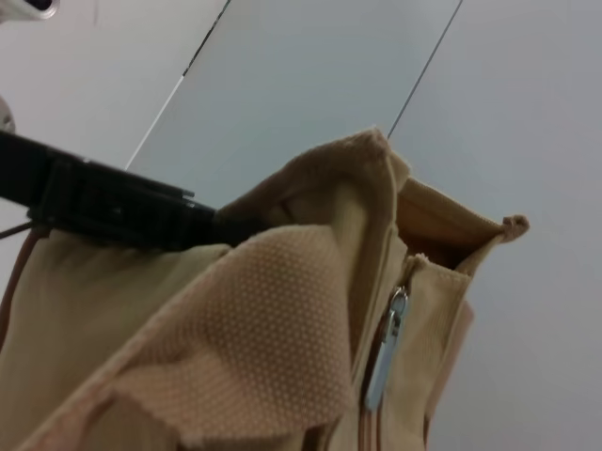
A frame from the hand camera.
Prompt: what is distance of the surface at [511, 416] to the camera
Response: 50.7 centimeters

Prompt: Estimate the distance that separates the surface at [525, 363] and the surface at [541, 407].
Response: 3.9 centimeters

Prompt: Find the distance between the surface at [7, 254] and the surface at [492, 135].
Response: 59.9 centimeters

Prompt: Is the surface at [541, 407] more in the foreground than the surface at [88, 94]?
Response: yep

